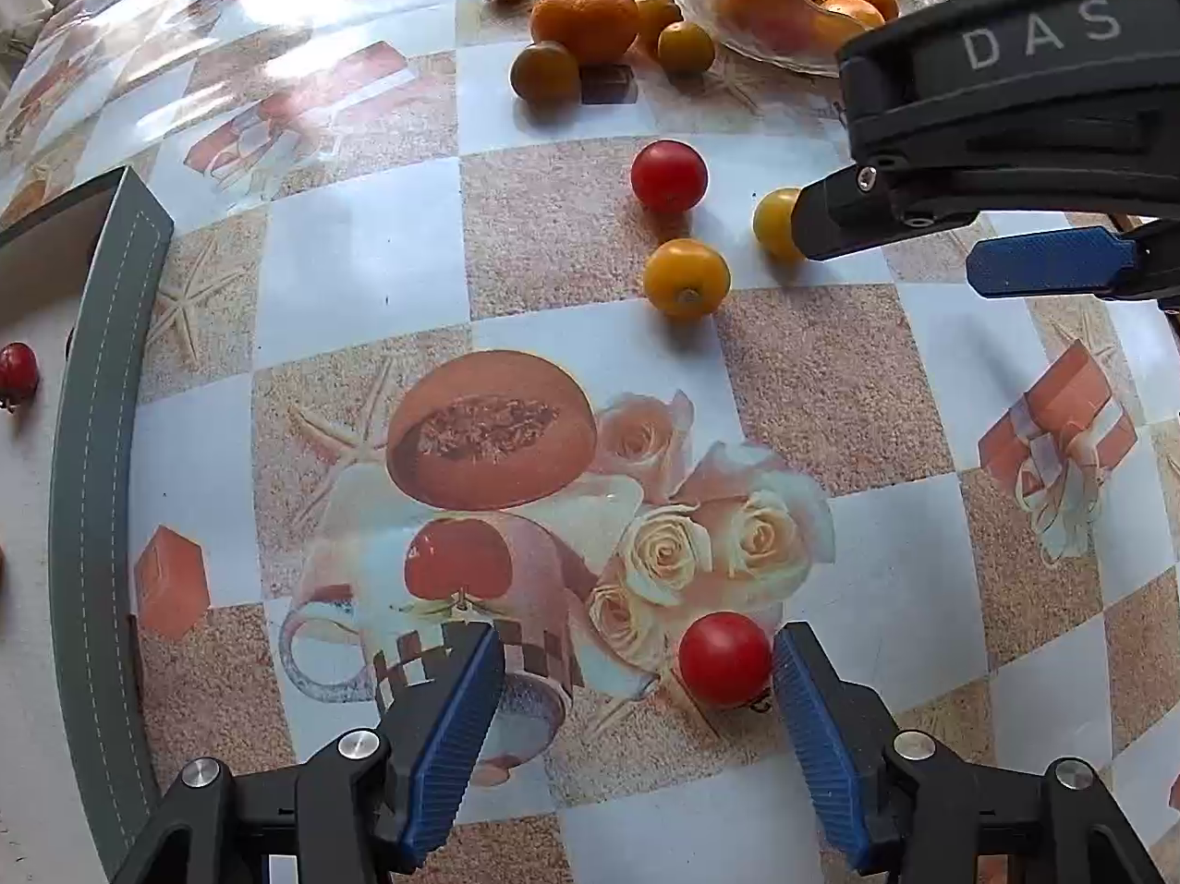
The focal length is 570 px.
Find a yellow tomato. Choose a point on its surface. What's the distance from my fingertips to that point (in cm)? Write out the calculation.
Where the fingertips would meet: pixel (636, 634), depth ≈ 13.1 cm
Yellow tomato: pixel (686, 278), depth ≈ 13.5 cm
Forward = object depth − fingertip depth = 13.5 − 13.1 = 0.4 cm
Right of the fingertips ≈ 1.2 cm
Down from the fingertips ≈ -8.7 cm
Straight-line distance = √(forward² + right² + down²) = √(0.4² + 1.2² + (-8.7)²) = 8.8 cm
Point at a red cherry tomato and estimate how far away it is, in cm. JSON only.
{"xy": [670, 177], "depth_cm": 14.2}
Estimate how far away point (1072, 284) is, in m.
0.115
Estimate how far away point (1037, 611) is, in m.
0.151
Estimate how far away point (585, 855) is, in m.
0.122
